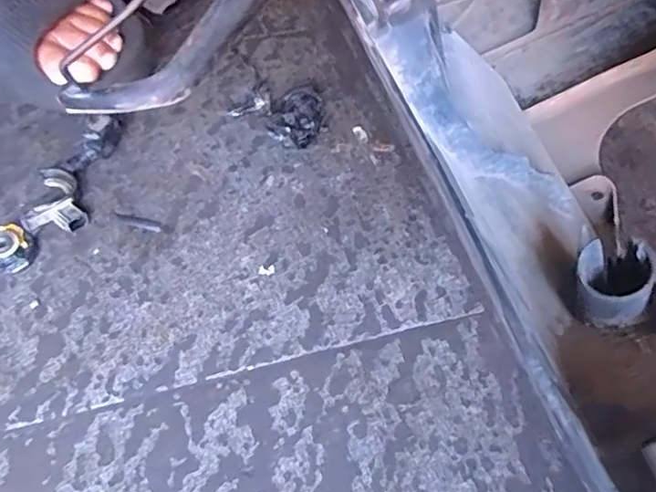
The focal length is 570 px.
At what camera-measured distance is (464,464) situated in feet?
0.90

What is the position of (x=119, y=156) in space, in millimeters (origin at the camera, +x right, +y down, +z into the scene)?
(-144, -61, 399)

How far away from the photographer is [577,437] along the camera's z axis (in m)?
0.28

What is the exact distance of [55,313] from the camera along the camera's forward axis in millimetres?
319

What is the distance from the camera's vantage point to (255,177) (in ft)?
1.28

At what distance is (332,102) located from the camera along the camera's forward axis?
0.44 m

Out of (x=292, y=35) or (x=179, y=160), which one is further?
(x=292, y=35)

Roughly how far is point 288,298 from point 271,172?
10.2 centimetres

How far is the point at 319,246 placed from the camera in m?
0.35

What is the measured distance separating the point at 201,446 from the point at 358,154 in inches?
8.83

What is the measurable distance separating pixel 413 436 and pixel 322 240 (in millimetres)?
133

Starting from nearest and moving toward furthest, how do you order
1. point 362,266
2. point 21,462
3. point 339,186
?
point 21,462, point 362,266, point 339,186

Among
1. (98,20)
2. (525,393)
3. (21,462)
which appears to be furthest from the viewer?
(98,20)

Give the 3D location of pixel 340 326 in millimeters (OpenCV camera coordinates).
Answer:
(7, 46, 320)

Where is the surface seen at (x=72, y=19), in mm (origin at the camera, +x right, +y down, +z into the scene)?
(-192, -169, 440)

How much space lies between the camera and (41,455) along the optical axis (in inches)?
10.63

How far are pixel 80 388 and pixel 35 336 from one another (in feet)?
0.14

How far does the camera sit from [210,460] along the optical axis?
0.27 m

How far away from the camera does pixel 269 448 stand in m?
0.28

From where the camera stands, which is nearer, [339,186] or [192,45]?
[192,45]

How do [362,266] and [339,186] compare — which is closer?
[362,266]

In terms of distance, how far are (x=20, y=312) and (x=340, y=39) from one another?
1.087ft
